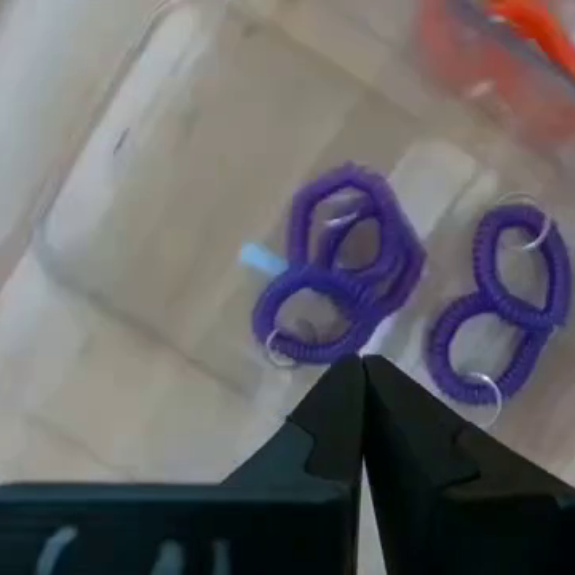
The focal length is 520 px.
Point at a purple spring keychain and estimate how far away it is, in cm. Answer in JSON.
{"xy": [489, 301], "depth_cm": 22.4}
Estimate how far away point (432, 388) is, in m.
0.245
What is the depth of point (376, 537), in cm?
25.7
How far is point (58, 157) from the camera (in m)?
0.240
